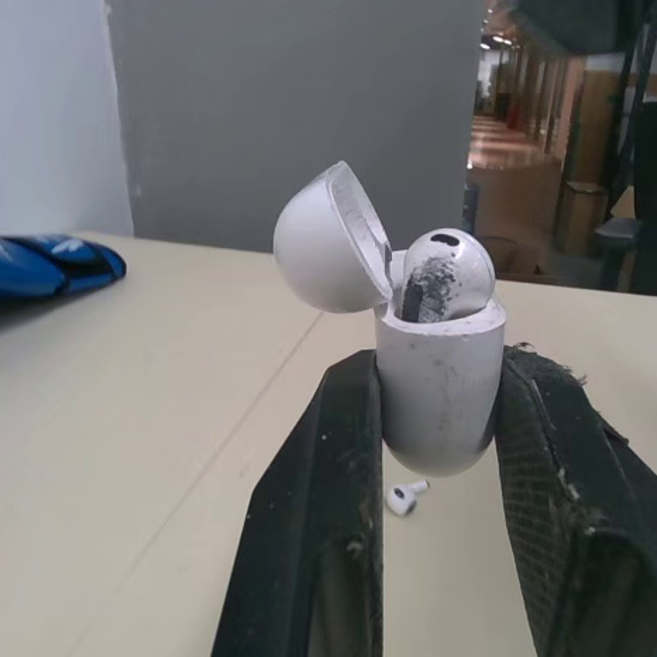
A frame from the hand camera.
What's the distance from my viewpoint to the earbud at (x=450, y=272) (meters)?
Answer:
0.082 m
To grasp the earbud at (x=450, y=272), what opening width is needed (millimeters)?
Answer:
14 mm
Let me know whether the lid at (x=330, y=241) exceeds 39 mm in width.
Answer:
No
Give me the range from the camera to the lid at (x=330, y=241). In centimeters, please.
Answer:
7.8 cm
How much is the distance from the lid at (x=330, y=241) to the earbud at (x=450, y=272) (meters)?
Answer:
0.018 m
